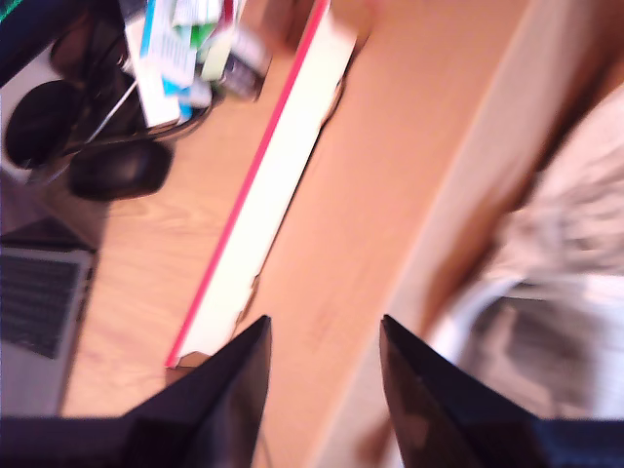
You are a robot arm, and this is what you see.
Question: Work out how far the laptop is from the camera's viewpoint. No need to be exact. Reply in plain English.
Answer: The laptop sits 57 centimeters from the camera.

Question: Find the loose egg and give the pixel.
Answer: I don't see a loose egg.

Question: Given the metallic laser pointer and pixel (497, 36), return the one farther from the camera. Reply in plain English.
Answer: This photo doesn't show any metallic laser pointer.

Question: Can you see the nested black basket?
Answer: No

